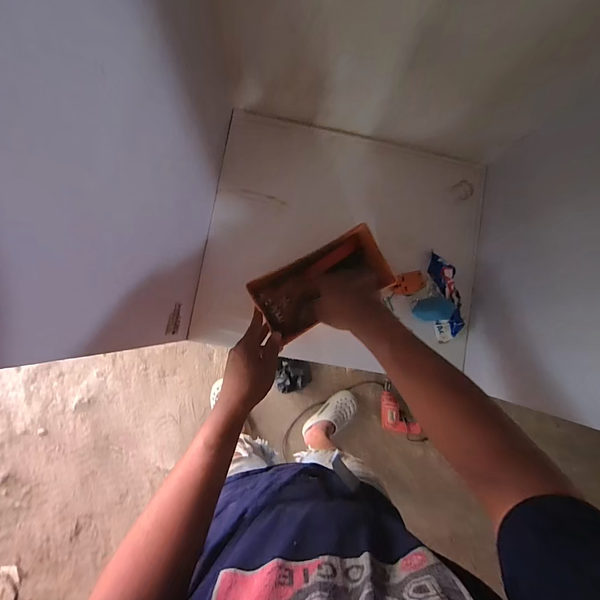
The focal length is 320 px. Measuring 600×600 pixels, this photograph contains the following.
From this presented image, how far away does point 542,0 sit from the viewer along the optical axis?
37.4 cm

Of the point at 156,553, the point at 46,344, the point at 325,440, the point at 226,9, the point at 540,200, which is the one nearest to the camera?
the point at 46,344

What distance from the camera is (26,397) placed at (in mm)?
1336

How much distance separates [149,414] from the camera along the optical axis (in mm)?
1375

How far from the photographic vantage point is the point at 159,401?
1.385 meters

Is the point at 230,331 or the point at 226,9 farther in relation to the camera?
the point at 230,331

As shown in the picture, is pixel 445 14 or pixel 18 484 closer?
pixel 445 14

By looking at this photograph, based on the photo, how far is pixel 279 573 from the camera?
0.279 m

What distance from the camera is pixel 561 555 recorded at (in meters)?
0.262

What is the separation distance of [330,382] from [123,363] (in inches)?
36.15

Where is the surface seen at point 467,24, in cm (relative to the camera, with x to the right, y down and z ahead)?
(22.4, -36.9, 42.4)

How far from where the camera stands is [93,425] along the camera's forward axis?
4.489 ft

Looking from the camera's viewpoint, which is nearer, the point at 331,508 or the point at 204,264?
the point at 331,508

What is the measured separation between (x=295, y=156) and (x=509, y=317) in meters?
0.494

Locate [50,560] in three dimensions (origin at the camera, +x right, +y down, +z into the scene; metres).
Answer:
(-1.049, 1.092, 1.329)

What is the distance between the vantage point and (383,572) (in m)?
0.288

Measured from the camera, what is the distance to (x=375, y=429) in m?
1.463

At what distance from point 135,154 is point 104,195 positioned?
0.070 metres

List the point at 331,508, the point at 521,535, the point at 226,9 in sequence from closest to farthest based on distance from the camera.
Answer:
the point at 521,535
the point at 331,508
the point at 226,9

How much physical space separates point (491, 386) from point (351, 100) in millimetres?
582

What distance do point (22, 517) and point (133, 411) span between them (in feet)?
2.029

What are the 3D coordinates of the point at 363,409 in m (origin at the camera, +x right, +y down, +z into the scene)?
(0.297, 0.511, 1.482)

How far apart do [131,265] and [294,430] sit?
1.242 m
